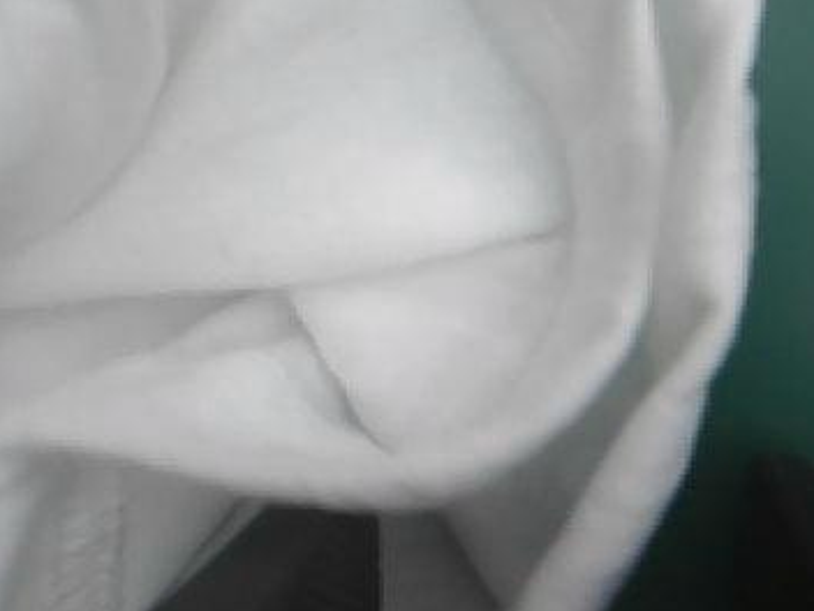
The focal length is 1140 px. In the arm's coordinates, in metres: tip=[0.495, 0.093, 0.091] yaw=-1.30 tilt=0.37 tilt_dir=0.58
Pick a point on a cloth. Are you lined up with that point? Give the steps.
Cloth: at (283, 130)
Where the gripper would land: (557, 533)
Offset right in the image ≈ -0.025 m
Offset up in the image ≈ 0.042 m
Image right, in the arm's axes = (cos(yaw), sin(yaw)) = (cos(-1.30), sin(-1.30)) = (0.267, -0.964)
Image up, in the arm's axes = (-sin(yaw), cos(yaw)) = (0.964, 0.267)
Move = offset right × image right + offset up × image up = -0.025 × (0.267, -0.964) + 0.042 × (0.964, 0.267) = (0.034, 0.035) m
Target = tip + move = (0.495, 0.093) + (0.034, 0.035) = (0.529, 0.128) m
Length of the move = √(0.034² + 0.035²) = 0.049 m
Lined up (within 0.02 m)? 0.049 ≥ 0.02, so no
